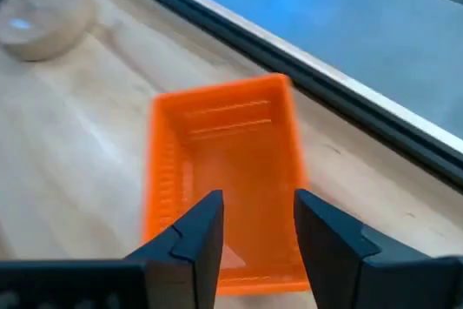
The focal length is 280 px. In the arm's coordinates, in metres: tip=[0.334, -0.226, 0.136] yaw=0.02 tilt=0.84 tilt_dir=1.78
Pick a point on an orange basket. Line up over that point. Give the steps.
Orange basket: at (224, 140)
Spot straight below the gripper: (283, 251)
Offset right in the image ≈ -0.051 m
Offset up in the image ≈ 0.107 m
Image right, in the arm's axes = (cos(yaw), sin(yaw)) = (cos(0.02), sin(0.02)) = (1.000, 0.020)
Image up, in the arm's axes = (-sin(yaw), cos(yaw)) = (-0.020, 1.000)
Move = offset right · image right + offset up · image up = -0.051 · (1.000, 0.020) + 0.107 · (-0.020, 1.000) = (-0.053, 0.106) m
New position = tip + move = (0.334, -0.226) + (-0.053, 0.106) = (0.281, -0.120) m
Length of the move = √((-0.053)² + 0.106²) = 0.119 m
Lined up before the move (within 0.02 m)? 0.119 ≥ 0.02, so no
